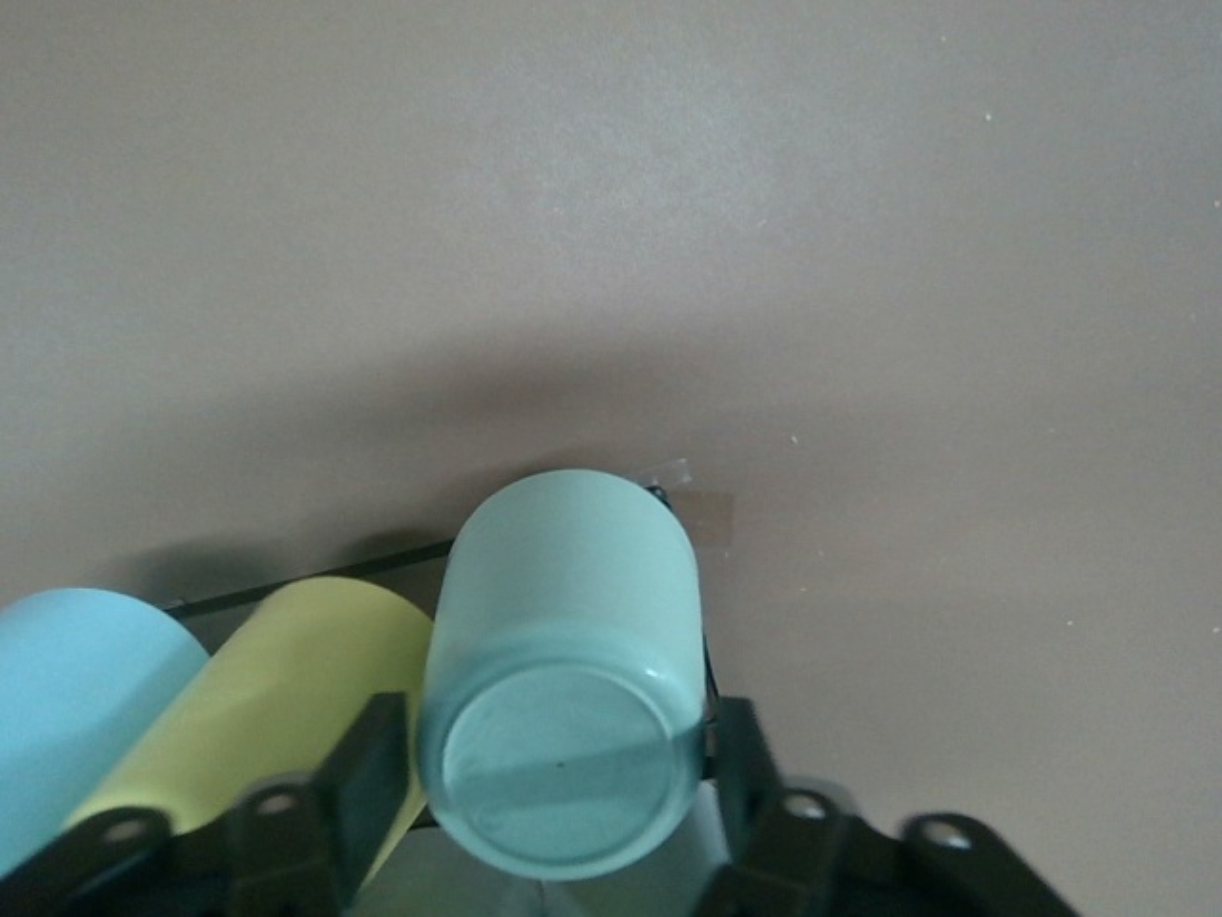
**Report the longest visible dimension of the sage green cup seen at (566, 669). [inches]**
4 in

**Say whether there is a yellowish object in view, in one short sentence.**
Yes, there is a yellowish object in view.

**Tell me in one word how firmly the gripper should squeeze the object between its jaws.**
Gently

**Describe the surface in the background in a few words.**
A plain, brownish-grey surface with small specks

